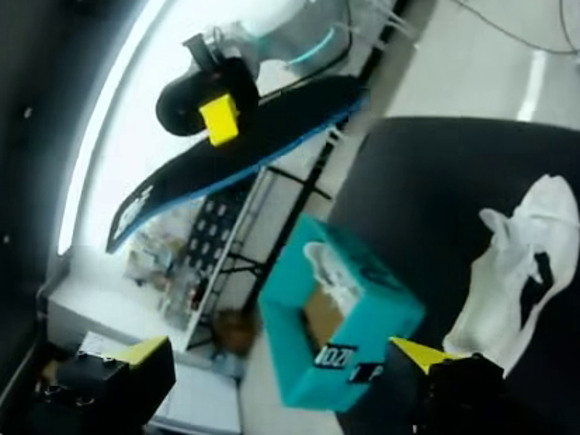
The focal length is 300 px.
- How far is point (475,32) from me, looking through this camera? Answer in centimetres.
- Around 160.2 centimetres.
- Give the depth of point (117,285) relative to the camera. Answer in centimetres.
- It's 330.4 centimetres away.
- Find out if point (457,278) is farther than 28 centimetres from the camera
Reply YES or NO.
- YES
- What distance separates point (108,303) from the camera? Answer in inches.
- Close to 120.6 inches.
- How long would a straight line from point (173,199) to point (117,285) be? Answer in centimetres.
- Somewhere around 387.7 centimetres.
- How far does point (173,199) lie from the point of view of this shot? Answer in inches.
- 7.9 inches.
